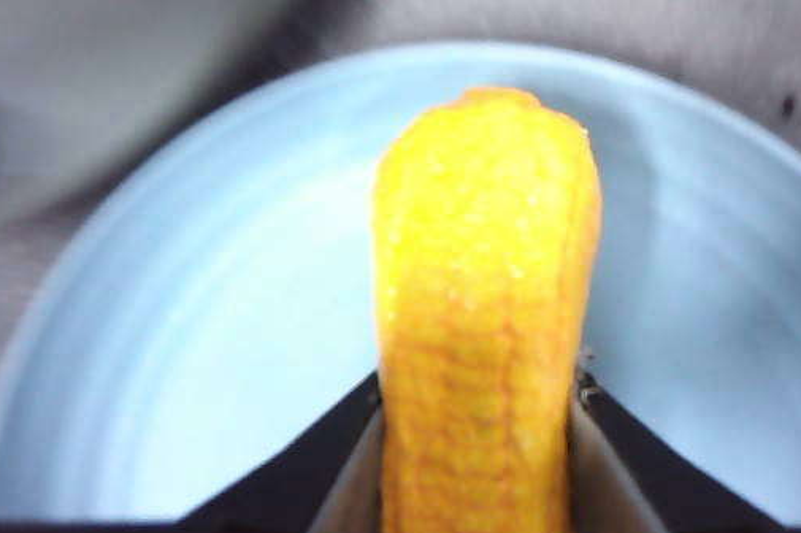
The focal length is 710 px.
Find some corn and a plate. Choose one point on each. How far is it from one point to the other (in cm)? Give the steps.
Corn: pixel (484, 332), depth ≈ 10.9 cm
Plate: pixel (197, 349), depth ≈ 16.5 cm
Offset in the image plane ≈ 6.6 cm
Depth offset = 16.5 - 10.9 = 5.6 cm
Total distance = √(offset in the image plane² + depth offset²) = √(6.6² + 5.6²) = 8.7 cm
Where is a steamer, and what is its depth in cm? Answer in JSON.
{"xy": [118, 0], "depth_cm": 12.3}
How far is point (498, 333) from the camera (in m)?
0.109
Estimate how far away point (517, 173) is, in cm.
11.5
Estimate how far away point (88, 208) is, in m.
0.187
